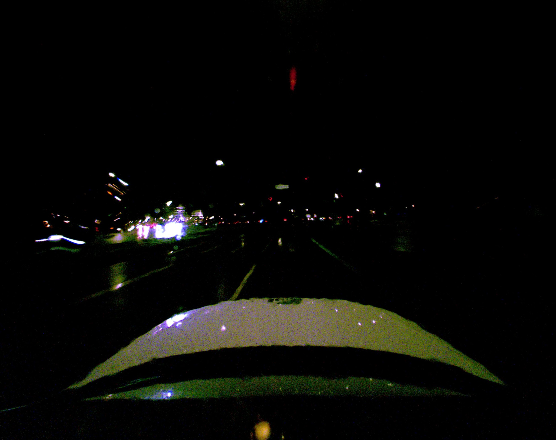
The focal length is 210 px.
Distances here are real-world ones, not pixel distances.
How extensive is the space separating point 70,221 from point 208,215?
51.7m

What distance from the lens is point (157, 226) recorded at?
4430cm

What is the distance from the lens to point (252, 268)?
6.75 m

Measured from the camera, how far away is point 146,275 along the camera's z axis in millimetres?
6026

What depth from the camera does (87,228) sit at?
25.8m

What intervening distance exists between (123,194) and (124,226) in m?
16.6

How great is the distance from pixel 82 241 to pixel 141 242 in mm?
10039

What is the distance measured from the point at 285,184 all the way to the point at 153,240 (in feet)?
51.1

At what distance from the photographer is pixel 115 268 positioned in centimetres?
705

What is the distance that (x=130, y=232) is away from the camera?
1554 inches

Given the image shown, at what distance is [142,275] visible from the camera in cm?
603

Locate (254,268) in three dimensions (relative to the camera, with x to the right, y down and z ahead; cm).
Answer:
(-90, 159, 671)

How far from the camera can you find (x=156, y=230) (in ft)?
144

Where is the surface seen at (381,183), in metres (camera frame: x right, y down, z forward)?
(16.16, -5.70, 33.85)

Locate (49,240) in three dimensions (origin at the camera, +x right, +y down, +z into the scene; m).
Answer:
(-20.19, 1.86, 18.07)

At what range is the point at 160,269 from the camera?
265 inches
